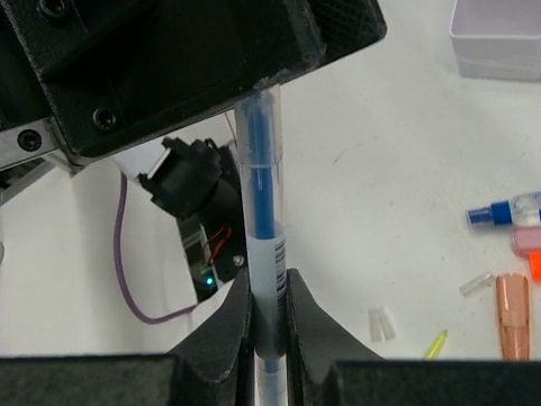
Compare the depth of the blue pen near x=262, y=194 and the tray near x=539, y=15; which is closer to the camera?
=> the blue pen
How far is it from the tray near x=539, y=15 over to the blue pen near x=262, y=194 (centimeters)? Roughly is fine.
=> 47 cm
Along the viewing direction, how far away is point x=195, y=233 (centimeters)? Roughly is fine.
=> 61 cm
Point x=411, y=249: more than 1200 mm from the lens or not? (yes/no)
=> no
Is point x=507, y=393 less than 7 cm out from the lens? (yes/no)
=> yes
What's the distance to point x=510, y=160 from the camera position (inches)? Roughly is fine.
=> 18 in
